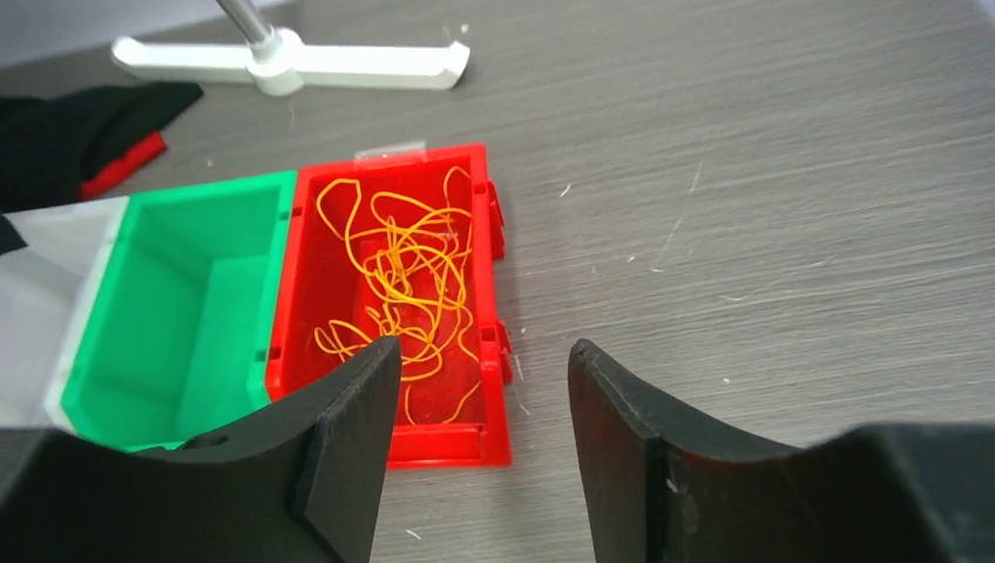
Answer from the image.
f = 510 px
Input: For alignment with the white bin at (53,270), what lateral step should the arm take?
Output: 335 millimeters left
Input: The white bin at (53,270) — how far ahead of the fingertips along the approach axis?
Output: 178 millimeters
